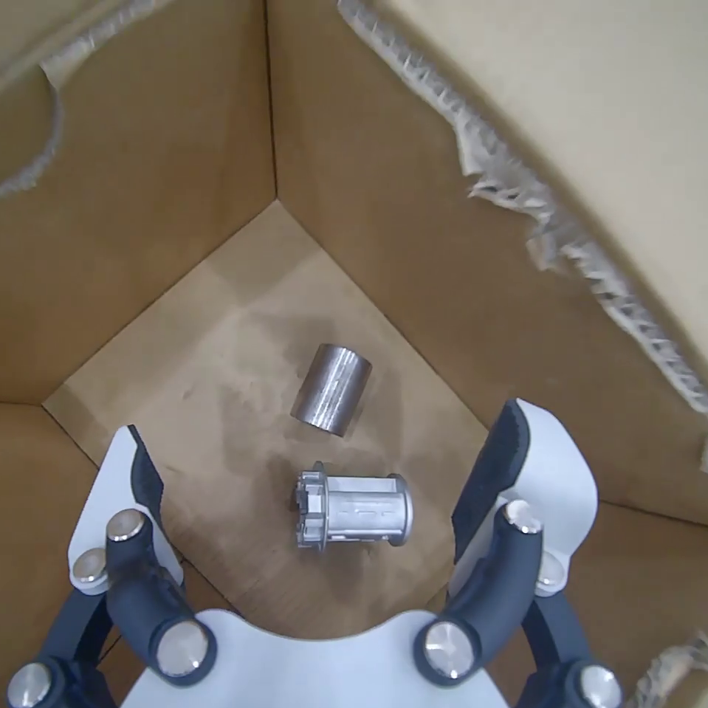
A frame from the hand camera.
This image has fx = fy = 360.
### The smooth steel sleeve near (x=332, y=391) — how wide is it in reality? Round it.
Maybe 4cm.

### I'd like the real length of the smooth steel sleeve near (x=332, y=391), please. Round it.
Probably 5cm.

